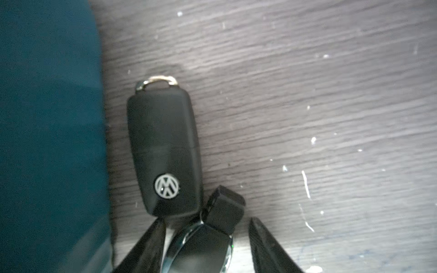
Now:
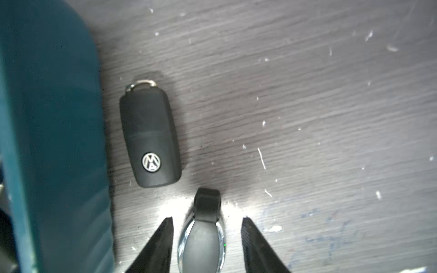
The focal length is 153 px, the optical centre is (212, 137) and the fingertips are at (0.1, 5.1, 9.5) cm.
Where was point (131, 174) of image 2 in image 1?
[137, 194]
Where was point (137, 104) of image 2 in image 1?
[150, 109]
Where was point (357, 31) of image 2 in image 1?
out of view
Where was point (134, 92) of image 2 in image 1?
[147, 92]
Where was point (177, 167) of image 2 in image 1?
[199, 192]
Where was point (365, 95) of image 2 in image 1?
out of view
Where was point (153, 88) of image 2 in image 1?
[172, 88]
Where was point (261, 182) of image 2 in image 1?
[303, 213]
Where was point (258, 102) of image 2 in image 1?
[309, 112]
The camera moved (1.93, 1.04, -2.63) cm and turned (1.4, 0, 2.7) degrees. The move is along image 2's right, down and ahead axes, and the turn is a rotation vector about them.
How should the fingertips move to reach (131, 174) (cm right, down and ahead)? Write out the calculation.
Same point in image 1: (137, 194)
Lens distortion: small
With the camera's turn undone = (137, 194) rotated by (-1.4, 0, -2.7) degrees = (139, 202)
Parallax in y = 202 - 174 = 28 px
Pixels from centre = 202 - 137 = 65 px
Depth = (focal length × move down - pixels from centre × move ahead) / parallax = (153 × 1.04 - 65 × (-2.63)) / 28 = (159.12 - (-170.95)) / 28 = 330.07 / 28 = 11.8 cm
Right of the camera ≈ -6.3 cm
Down from the camera ≈ 2.7 cm
Offset = (right, down, depth) - fingertips = (-6.3, 2.7, 11.8) - (0.1, 5.1, 9.5) = (-6.4, -2.4, 2.3) cm
Between the fingers? no
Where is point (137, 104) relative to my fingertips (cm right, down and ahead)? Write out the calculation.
Same point in image 1: (150, 109)
Lens distortion: small, but non-square pixels can throw off triangulation
Depth by eye ≈ 10.0 cm
Right of the camera ≈ -4.9 cm
Down from the camera ≈ -2.0 cm
Offset = (right, down, depth) - fingertips = (-4.9, -2.0, 10.0) - (0.1, 5.1, 9.5) = (-5.0, -7.1, 0.5) cm
Between the fingers? no
